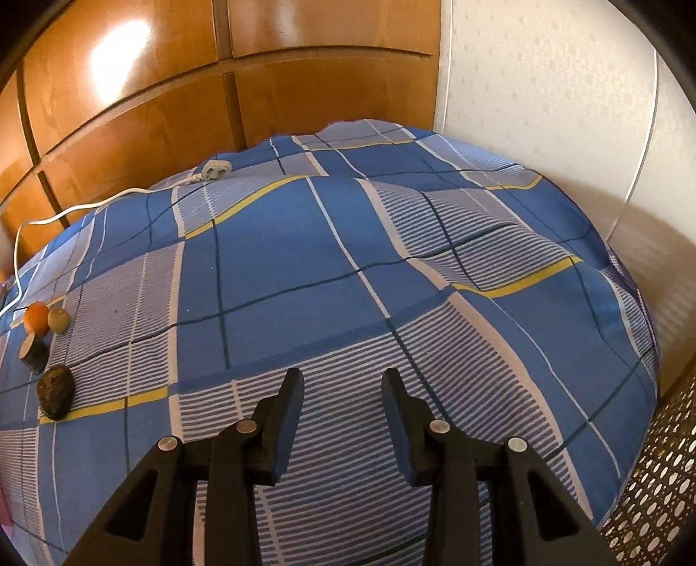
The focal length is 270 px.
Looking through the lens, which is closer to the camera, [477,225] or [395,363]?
[395,363]

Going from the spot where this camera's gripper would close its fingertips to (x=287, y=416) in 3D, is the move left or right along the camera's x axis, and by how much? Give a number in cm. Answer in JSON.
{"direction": "left", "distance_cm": 1.9}

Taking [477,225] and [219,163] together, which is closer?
[477,225]

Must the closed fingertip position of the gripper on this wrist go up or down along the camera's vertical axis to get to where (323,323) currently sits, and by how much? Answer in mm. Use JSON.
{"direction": "up", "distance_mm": 26}

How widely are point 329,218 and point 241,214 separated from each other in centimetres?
7.8

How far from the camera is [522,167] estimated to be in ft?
0.947

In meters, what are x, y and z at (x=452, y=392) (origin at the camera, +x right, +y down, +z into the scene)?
(0.053, 0.043, 0.117)

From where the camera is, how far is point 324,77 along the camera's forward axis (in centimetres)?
31.8

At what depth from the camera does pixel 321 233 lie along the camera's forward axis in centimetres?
20.0

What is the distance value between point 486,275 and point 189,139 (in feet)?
1.450

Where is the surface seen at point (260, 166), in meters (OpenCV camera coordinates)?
(-0.106, -0.179, 0.302)

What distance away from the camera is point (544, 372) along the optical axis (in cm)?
10.2

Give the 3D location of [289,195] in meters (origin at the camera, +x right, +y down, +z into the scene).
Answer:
(-0.043, -0.088, 0.202)

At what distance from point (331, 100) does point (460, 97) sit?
0.242 meters

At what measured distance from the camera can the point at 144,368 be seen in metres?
0.131

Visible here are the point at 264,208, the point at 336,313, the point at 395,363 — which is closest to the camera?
the point at 395,363

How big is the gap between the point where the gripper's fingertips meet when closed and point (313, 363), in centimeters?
1.8

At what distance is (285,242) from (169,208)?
0.468ft

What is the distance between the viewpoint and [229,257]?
19.1 centimetres

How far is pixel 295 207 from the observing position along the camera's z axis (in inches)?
7.93

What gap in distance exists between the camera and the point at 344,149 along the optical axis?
1.063 feet

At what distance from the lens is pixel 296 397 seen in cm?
9.6

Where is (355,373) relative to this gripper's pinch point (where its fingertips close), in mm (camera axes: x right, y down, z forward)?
(5, -2, 3)

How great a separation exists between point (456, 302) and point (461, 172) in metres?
0.237

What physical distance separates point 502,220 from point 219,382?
21.9 centimetres

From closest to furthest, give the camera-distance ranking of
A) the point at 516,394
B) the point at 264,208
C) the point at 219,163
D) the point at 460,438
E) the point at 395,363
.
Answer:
the point at 460,438 → the point at 516,394 → the point at 395,363 → the point at 264,208 → the point at 219,163
